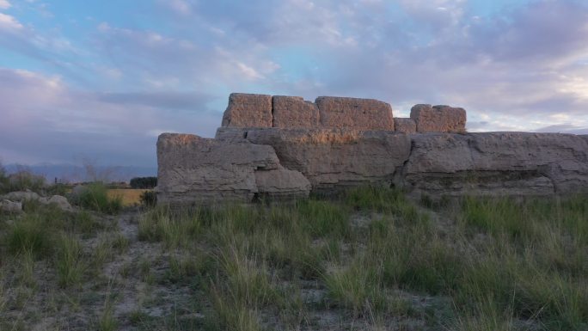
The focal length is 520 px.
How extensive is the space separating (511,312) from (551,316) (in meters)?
0.28

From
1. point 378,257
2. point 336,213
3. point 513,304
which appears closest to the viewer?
point 513,304

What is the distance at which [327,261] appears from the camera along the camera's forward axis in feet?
15.4

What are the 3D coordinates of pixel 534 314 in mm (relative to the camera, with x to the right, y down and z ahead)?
(1616, 1001, 3492)

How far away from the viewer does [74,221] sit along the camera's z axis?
6160mm

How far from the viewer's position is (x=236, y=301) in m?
3.56

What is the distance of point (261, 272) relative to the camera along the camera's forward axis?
13.4ft

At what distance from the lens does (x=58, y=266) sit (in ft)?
14.6

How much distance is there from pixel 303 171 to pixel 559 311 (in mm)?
4295

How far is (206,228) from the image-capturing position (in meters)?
5.94

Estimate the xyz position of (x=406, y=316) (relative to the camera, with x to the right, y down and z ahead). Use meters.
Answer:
(0.76, 1.03, 3.53)

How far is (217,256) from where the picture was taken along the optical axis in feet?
15.2

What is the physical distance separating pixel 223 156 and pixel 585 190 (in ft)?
17.7

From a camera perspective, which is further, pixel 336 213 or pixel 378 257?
pixel 336 213

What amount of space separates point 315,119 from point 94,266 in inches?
236

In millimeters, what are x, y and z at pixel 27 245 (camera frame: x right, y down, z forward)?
(-2519, 754, 4898)

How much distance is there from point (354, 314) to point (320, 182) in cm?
391

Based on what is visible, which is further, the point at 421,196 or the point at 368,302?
the point at 421,196

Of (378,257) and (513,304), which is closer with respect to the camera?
(513,304)

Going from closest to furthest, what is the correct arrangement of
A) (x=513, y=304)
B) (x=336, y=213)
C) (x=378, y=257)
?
(x=513, y=304) < (x=378, y=257) < (x=336, y=213)

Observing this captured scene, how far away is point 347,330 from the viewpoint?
10.9 feet

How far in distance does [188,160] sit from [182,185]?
13.6 inches

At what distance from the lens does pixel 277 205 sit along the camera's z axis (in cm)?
677
